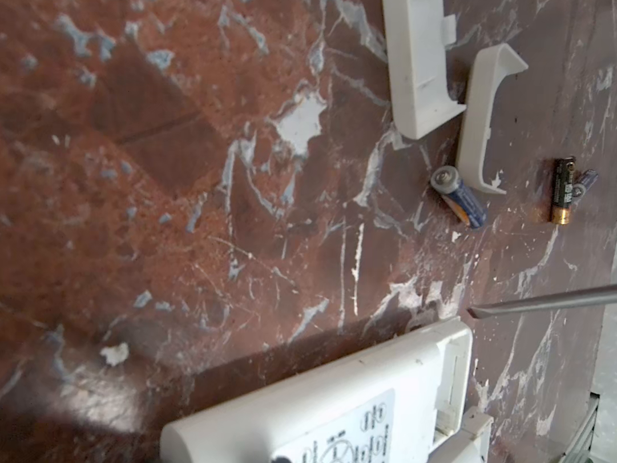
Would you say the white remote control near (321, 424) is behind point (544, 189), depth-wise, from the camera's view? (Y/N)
N
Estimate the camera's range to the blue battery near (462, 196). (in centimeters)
~18.6 centimeters
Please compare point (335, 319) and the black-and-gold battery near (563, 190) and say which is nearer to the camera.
point (335, 319)
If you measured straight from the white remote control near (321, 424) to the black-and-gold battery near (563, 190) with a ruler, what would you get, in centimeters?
~27.5 centimeters
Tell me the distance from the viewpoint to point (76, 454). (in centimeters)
~7.1 centimeters
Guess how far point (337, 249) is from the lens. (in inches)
~5.3 inches
